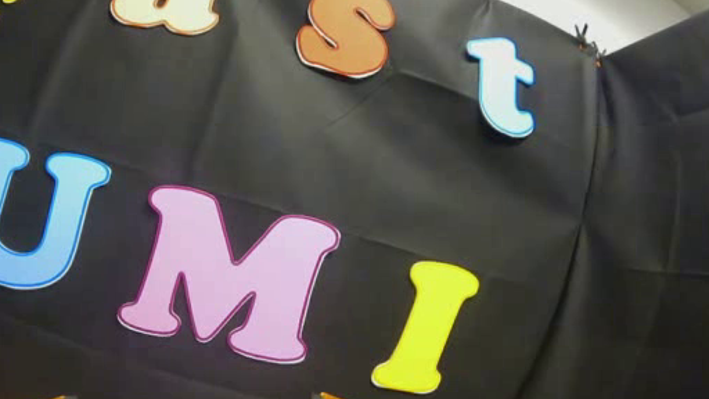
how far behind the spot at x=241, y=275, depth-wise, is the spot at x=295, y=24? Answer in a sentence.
Compared with the spot at x=241, y=275, the spot at x=295, y=24 is farther from the lens by 117 millimetres.
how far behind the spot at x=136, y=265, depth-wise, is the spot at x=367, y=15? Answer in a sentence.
Compared with the spot at x=136, y=265, the spot at x=367, y=15 is farther from the lens by 200 millimetres.
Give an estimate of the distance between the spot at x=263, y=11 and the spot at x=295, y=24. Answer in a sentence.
In the real scene, the spot at x=263, y=11 and the spot at x=295, y=24 are separated by 73 millimetres, point to point.
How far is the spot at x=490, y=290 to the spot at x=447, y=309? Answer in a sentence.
The distance from the spot at x=490, y=290 to the spot at x=447, y=309 is 106 millimetres.
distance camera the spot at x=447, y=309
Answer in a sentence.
The z-distance from the camera to the spot at x=447, y=309 is 855 millimetres.
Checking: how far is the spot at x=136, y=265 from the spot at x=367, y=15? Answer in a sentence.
Measured in 3D, the distance from the spot at x=136, y=265 to the spot at x=367, y=15 is 756 millimetres.
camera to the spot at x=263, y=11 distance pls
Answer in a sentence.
From where the picture was taken, the spot at x=263, y=11 is about 869 millimetres away.
